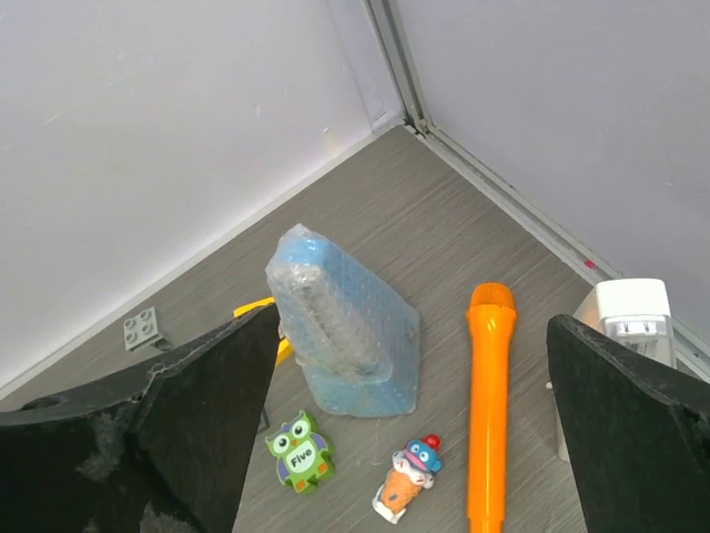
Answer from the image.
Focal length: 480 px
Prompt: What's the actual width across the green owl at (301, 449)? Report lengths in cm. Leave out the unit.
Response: 5.3

